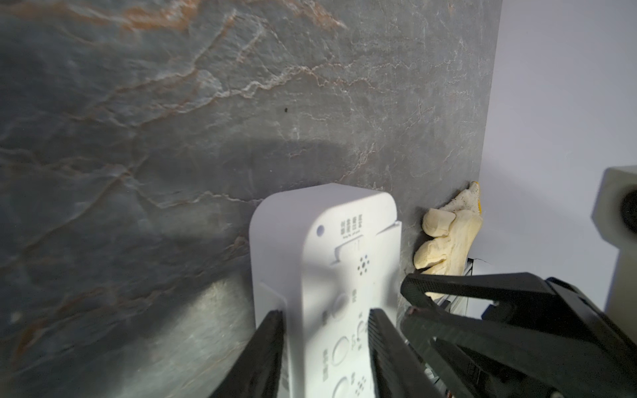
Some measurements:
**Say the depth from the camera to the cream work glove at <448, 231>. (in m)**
Maybe 0.327 meters.

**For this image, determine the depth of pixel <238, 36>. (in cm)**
Approximately 10.1 centimeters.

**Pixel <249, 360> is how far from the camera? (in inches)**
Close to 2.6 inches.

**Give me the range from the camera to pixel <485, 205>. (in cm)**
It's about 53.8 centimeters away.

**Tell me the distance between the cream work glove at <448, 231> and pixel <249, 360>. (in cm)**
Around 33.4 centimeters.

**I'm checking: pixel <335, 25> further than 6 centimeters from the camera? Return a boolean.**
true

